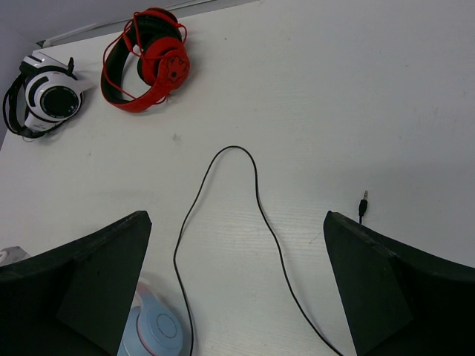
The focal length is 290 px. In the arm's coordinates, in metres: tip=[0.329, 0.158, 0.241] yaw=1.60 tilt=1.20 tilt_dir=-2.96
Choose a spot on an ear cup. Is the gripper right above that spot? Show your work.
Ear cup: at (172, 70)
Going straight down, the gripper lands at: (307, 250)
Gap right in the picture ≈ -0.183 m
Gap up in the picture ≈ 0.281 m
Picture right, in the arm's axes = (cos(yaw), sin(yaw)) = (cos(1.60), sin(1.60)) = (-0.029, 1.000)
Picture up, in the arm's axes = (-sin(yaw), cos(yaw)) = (-1.000, -0.029)
Move = gap right · picture right + gap up · picture up = -0.183 · (-0.029, 1.000) + 0.281 · (-1.000, -0.029) = (-0.276, -0.191) m
New position = tip + move = (0.329, 0.158) + (-0.276, -0.191) = (0.053, -0.033) m
Length of the move = √((-0.276)² + (-0.191)²) = 0.336 m
Lined up (within 0.02 m)? 0.336 ≥ 0.02, so no
